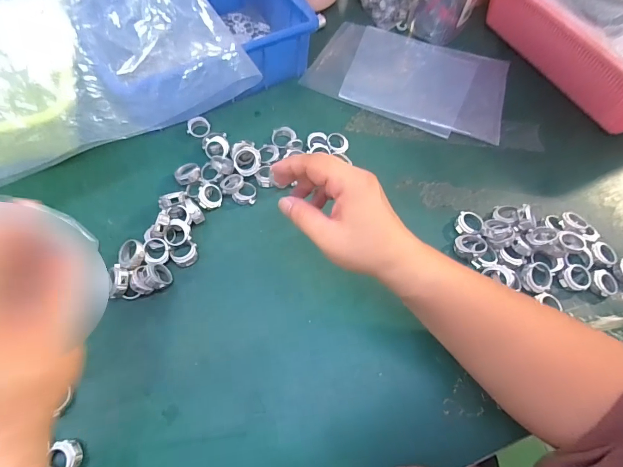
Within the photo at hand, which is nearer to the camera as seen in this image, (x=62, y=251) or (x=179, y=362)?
(x=62, y=251)

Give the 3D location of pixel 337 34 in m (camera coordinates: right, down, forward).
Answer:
(0.035, -0.277, 0.505)

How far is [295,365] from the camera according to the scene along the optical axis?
307 millimetres

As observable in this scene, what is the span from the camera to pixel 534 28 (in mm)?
445

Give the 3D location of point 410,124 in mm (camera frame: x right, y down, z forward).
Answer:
(118, -131, 440)

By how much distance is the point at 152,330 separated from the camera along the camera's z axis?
314 mm

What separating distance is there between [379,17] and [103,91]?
1.269 feet

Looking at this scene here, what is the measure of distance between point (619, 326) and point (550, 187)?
15.6 cm

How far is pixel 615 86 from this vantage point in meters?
0.393

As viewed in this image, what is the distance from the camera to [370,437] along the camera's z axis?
0.949 ft

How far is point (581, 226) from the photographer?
0.368m

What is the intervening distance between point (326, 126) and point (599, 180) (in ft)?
1.047

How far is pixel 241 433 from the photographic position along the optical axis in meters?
0.281

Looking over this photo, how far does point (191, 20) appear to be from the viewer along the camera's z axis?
39.7 centimetres

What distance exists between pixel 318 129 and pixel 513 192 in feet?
0.758

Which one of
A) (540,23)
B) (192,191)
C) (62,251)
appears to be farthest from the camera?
(540,23)

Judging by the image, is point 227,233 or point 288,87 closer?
point 227,233

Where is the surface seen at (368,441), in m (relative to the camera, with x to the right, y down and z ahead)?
(0.045, 0.168, 0.287)

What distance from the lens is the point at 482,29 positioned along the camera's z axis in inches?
20.68

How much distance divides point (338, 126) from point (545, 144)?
0.808 feet

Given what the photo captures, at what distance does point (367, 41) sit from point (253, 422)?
48.0cm

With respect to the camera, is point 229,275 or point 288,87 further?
point 288,87

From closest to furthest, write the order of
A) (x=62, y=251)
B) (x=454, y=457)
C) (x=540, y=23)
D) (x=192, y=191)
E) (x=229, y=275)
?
(x=62, y=251)
(x=454, y=457)
(x=229, y=275)
(x=192, y=191)
(x=540, y=23)
